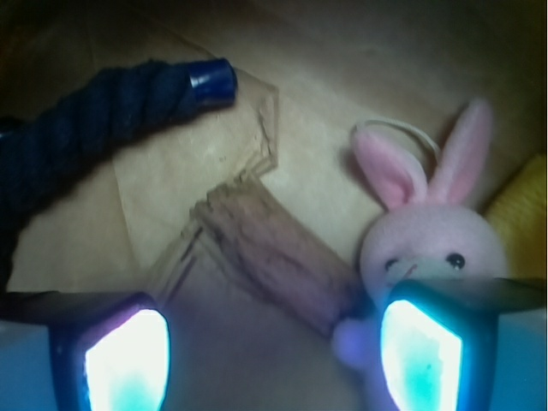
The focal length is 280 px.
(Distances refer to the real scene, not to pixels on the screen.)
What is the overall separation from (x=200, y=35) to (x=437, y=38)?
7.5 cm

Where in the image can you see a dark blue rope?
(78, 141)

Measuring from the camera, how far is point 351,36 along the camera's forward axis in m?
0.087

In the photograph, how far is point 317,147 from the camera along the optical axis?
0.092m

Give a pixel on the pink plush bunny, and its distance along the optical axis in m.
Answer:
(432,241), 0.073 m

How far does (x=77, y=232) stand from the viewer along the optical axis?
91mm

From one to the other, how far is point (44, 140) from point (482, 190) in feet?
0.438

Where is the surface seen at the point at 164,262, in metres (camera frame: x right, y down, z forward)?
(-0.031, 0.017, 0.091)

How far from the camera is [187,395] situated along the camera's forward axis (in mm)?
90

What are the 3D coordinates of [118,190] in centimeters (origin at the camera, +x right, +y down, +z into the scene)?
(-4.7, -0.6, 9.2)

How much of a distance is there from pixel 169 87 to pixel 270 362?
0.294 ft

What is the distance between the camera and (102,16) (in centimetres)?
9.3

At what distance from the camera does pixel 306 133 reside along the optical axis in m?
0.092

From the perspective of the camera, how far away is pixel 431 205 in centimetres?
7.8

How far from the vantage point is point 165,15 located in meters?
0.093

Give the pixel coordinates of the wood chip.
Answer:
(278,252)

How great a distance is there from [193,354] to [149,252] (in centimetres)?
3.6
